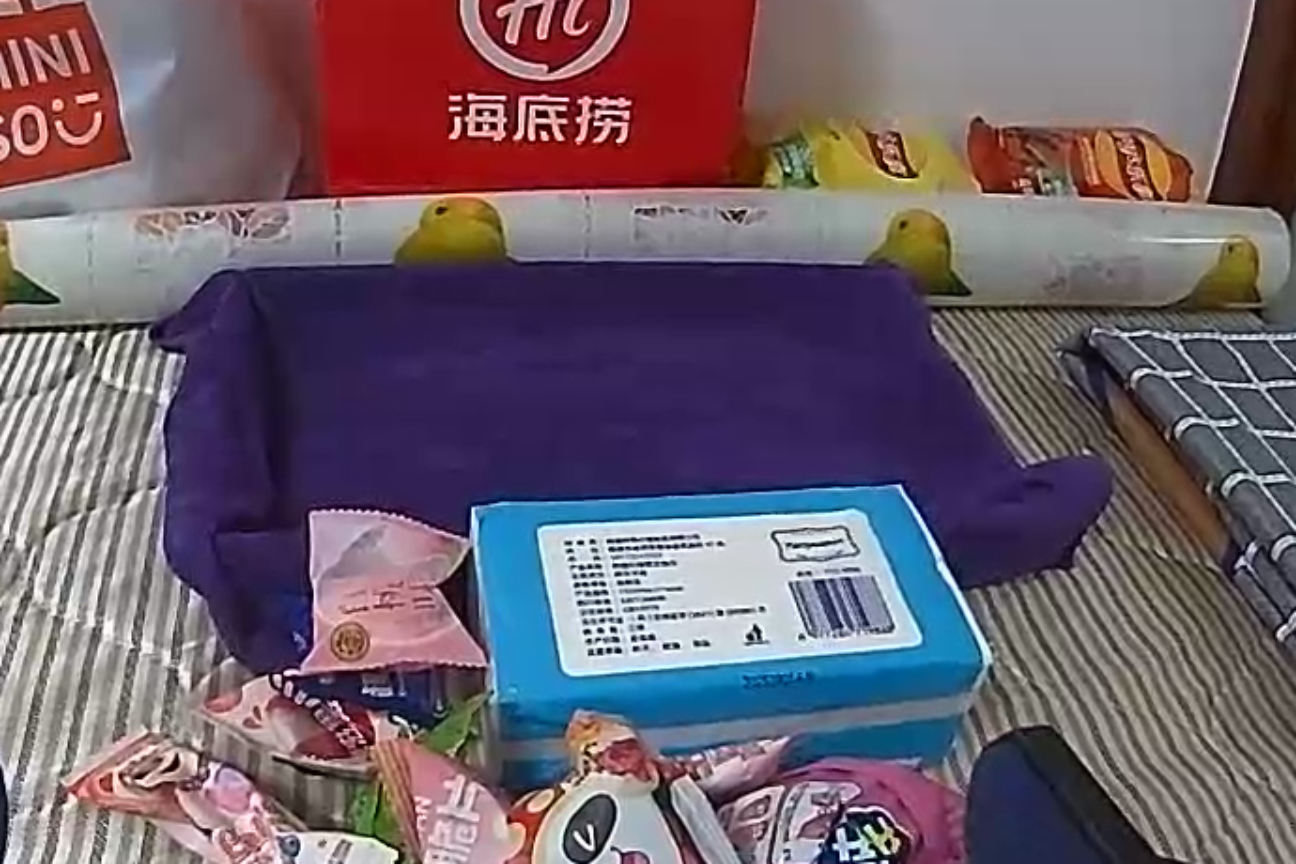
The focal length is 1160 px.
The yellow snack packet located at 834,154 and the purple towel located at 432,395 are 12 in apart.
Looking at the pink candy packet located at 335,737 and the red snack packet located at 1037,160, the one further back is the red snack packet.
